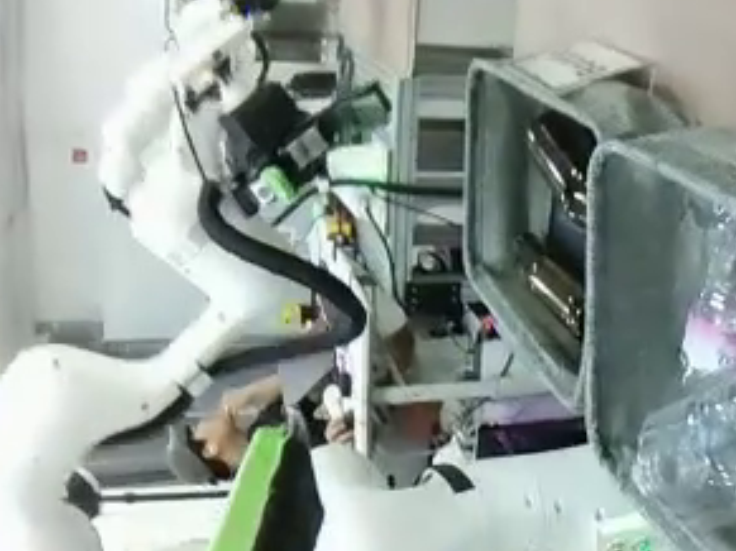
The distance from the camera to the point at (545, 228) is 34.2 in.
Straight-line distance, the point at (99, 84) to the point at (92, 243): 38.4 in.
The point at (373, 516) lies at a distance from the point at (72, 185) of about 195.9 in.
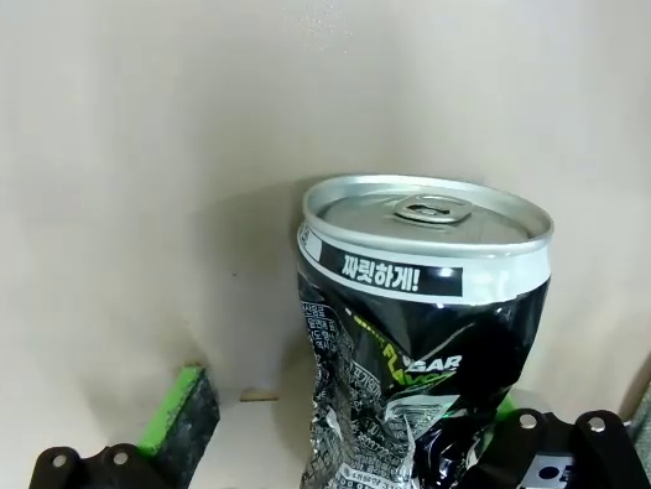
The distance from the camera to the point at (19, 353) is 5.1 in.
Straight-line distance, the point at (214, 107) to the point at (333, 323): 2.4 in.
The point at (629, 213) lies at a distance from the point at (19, 353) of about 8.6 in.
